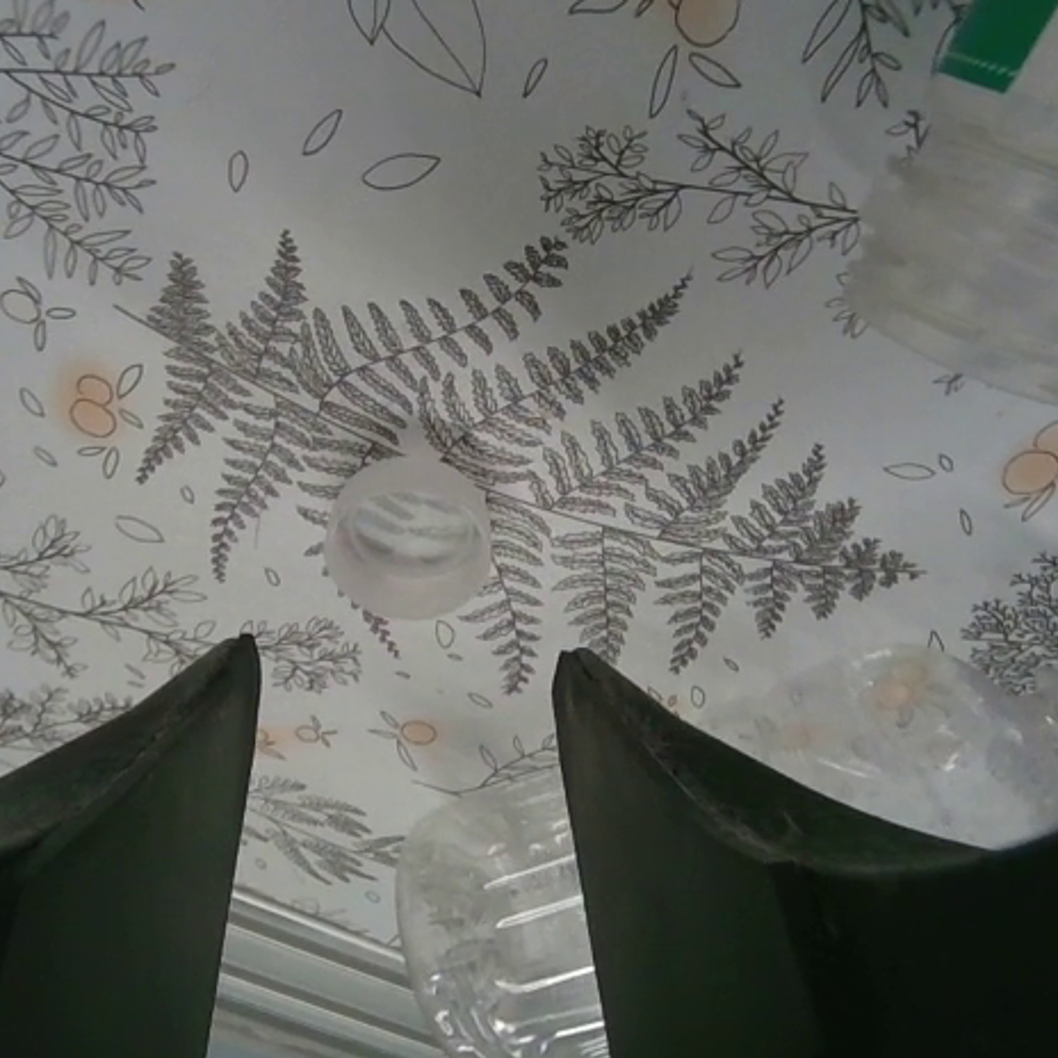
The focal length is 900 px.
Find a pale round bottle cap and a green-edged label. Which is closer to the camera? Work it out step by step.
Pale round bottle cap: pixel (407, 530), depth ≈ 18.5 cm
Green-edged label: pixel (1002, 37), depth ≈ 9.6 cm
Depths: 9.6 < 18.5
Answer: green-edged label
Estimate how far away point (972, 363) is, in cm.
10.5
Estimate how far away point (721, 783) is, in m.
0.09
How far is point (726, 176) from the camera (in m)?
0.14
